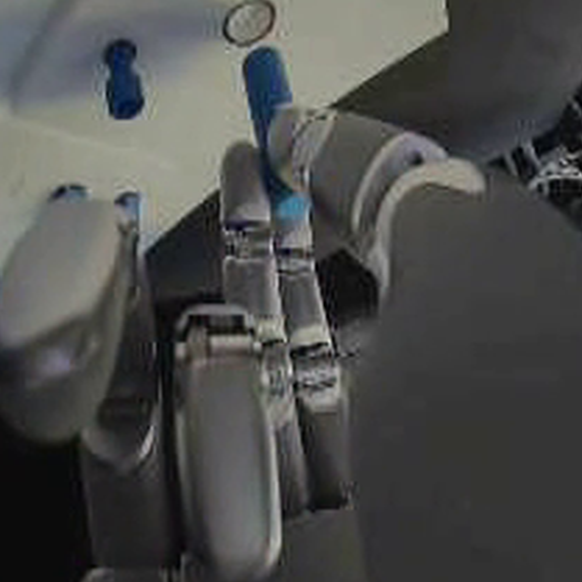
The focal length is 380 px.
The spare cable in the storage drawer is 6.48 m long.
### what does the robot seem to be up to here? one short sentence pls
It seems to be handling a small part with its fingers, next to a pale board.

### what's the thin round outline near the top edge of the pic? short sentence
It's a dark ring-shaped outline on the pale surface.

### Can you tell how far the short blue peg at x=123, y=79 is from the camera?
4.7 inches.

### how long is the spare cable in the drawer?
6.48 m

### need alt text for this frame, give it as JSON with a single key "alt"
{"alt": "Grey robotic hand pinching a blue stick-like piece beside a pale board"}

